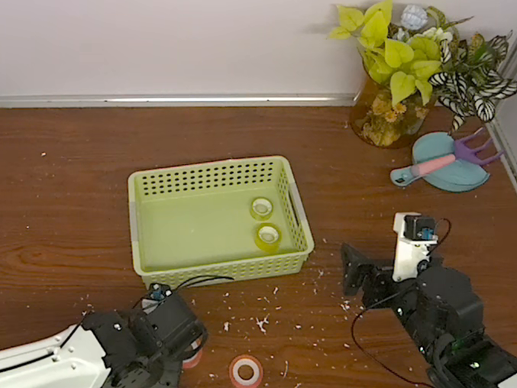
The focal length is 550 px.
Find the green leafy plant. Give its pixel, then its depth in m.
(460, 76), 0.913 m
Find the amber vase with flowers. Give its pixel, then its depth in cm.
(383, 121), 110.4 cm
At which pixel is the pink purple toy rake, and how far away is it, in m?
(462, 153), 1.133 m
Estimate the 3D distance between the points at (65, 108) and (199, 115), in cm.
30.4
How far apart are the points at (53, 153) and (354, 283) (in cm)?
66.7
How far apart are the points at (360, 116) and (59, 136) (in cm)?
64.4
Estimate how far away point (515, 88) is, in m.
0.95
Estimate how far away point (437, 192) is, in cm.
107.4
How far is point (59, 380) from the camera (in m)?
0.53
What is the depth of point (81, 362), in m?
0.56
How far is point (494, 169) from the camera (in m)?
1.12
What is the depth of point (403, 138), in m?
1.14
